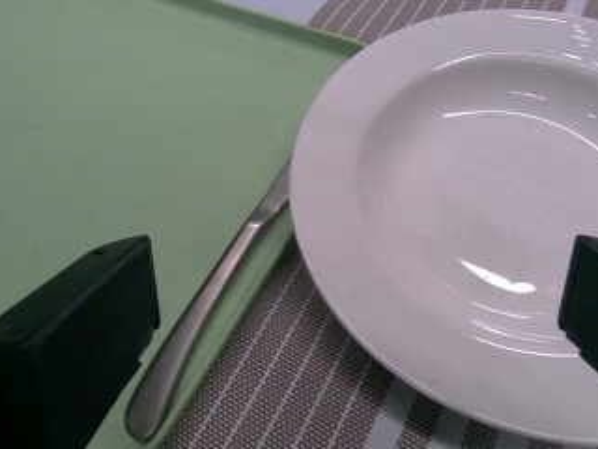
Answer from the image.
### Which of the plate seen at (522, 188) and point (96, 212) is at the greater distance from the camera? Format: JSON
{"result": "point (96, 212)"}

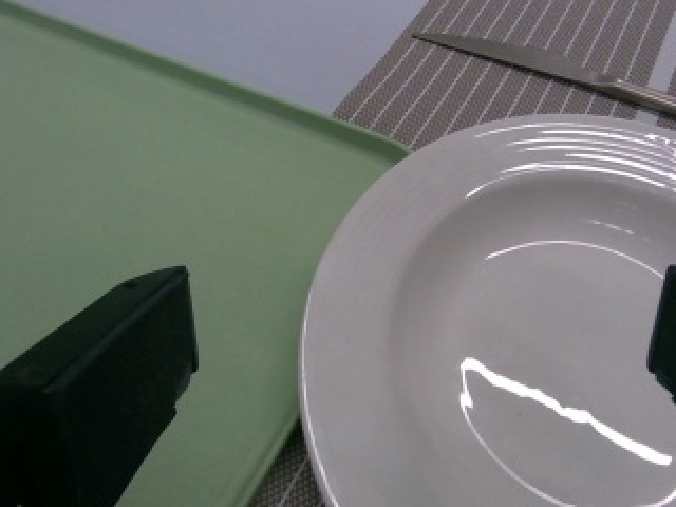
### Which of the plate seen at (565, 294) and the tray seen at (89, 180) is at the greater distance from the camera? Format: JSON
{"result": "tray"}

